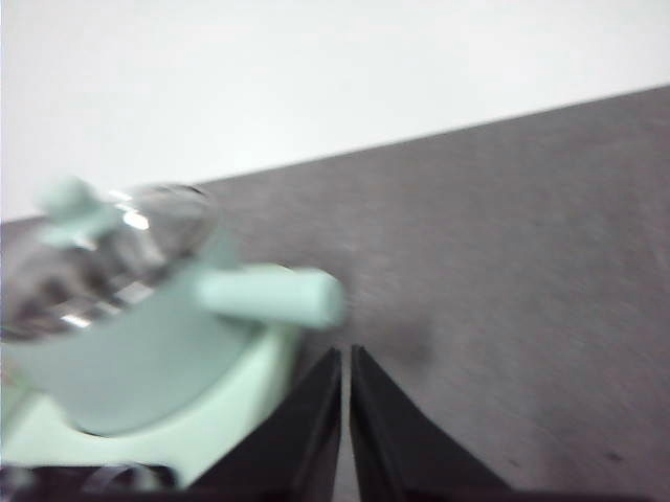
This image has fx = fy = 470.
Query: Report the point-to-point distance between the surface at <174, 387> and the surface at <558, 418>. Give it in inches.
Result: 9.1
Query: Checking: how far is the surface at <203, 301> from my camera right now, in inches?
Result: 11.0
Query: At what distance from the camera does the surface at <414, 173> appear, in inches?
Result: 24.5
